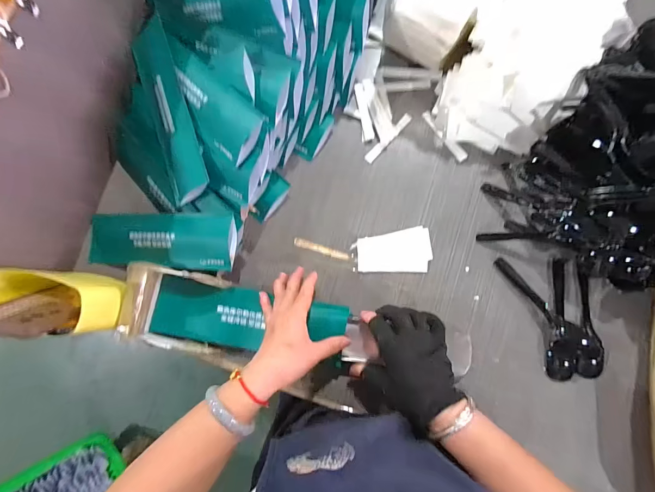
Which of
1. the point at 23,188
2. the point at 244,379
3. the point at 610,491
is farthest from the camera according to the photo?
the point at 23,188

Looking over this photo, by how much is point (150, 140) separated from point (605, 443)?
0.734 meters

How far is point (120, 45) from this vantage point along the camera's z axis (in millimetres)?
492

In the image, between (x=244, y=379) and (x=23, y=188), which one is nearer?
(x=244, y=379)

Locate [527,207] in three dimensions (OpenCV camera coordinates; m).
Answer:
(0.277, -0.054, 0.453)

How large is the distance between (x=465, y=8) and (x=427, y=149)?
174 mm

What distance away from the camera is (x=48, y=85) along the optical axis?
42.1cm

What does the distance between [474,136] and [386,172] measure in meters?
0.130

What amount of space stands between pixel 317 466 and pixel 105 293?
13.55 inches

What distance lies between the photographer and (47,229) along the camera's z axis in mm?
493

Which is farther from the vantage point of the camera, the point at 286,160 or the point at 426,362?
the point at 286,160

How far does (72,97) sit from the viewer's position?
17.86 inches

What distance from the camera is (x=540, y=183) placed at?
17.96 inches

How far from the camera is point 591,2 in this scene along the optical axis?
39.3 centimetres

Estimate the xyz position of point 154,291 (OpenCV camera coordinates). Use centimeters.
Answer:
(-24.8, 6.5, 46.9)

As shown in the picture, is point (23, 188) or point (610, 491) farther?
point (23, 188)

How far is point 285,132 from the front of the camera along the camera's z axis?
0.464 metres

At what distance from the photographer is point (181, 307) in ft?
1.559

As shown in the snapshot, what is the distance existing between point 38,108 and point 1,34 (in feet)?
0.269

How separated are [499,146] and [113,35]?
0.578 metres

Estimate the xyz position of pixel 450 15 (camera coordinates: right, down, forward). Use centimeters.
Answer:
(15.4, -28.8, 40.9)

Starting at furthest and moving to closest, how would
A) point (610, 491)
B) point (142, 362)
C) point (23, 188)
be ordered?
point (142, 362), point (23, 188), point (610, 491)

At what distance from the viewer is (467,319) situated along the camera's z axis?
444 mm
